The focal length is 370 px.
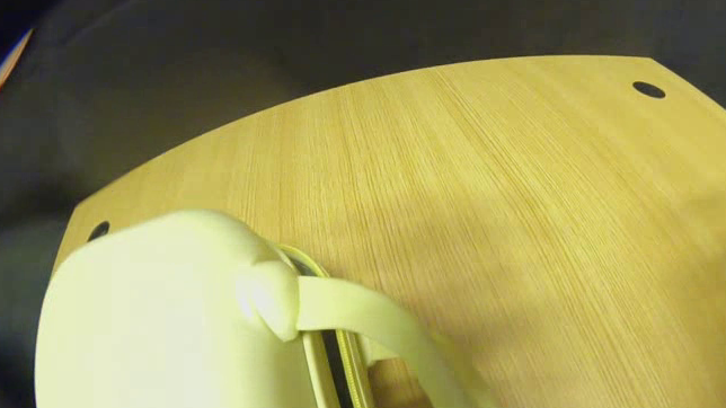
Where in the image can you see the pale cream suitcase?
(169,396)

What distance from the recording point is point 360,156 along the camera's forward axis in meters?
0.376

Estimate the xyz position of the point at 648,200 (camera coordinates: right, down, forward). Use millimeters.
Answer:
(260, -19, 261)

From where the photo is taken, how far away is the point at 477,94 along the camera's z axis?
0.418 m

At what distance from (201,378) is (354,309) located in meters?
0.081

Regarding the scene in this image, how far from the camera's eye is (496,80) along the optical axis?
0.434m

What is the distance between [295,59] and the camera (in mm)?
432

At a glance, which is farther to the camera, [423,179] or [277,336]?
[423,179]

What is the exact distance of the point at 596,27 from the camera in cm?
40.4

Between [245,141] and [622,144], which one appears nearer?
[622,144]

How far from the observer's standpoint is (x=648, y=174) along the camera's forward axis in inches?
10.98

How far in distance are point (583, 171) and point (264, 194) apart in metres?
0.320

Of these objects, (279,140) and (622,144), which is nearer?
(622,144)

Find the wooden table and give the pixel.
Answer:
(586, 227)

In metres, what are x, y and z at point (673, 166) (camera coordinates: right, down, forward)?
(0.316, -0.068, 0.278)

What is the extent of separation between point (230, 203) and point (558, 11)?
0.494 metres

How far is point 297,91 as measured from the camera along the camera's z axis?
480mm

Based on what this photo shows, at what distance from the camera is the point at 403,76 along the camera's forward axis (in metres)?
0.482

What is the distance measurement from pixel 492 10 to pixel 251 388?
498mm
